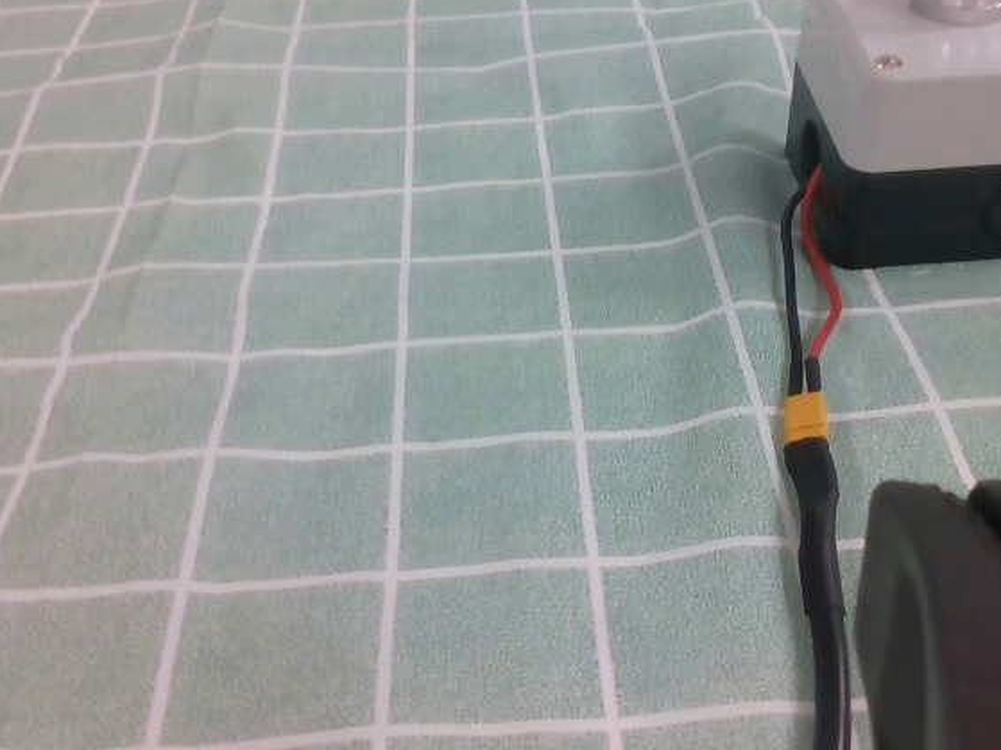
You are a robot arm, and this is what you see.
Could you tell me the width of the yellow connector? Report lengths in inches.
0.4 inches

